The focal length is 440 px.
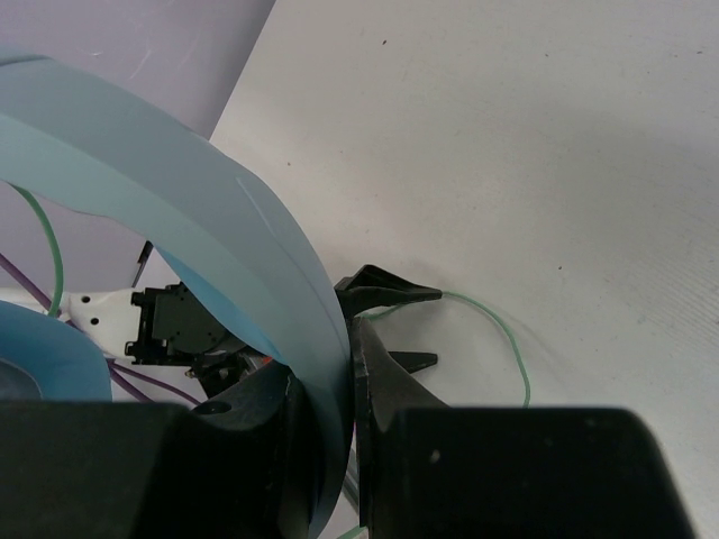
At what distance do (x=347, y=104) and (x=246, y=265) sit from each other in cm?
56.8

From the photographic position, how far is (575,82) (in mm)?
402

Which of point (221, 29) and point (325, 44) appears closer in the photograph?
point (325, 44)

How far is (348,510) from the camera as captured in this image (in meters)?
0.48

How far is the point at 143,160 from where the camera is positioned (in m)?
0.07

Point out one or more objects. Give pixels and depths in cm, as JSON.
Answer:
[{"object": "curved headband", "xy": [202, 202], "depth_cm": 7.5}]

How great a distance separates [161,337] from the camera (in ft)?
1.12

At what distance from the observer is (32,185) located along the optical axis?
6.4cm

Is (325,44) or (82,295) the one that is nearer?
(82,295)

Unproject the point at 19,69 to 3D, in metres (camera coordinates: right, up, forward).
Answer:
(-0.054, 0.033, 0.070)

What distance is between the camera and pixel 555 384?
0.37 metres

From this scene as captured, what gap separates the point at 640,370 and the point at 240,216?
356mm

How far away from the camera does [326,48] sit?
0.65 m

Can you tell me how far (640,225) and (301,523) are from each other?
1.190ft

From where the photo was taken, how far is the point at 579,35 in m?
0.41

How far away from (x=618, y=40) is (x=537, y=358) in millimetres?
289

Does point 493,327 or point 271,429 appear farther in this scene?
point 493,327

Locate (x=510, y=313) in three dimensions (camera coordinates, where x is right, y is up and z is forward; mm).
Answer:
(139, -35, 406)
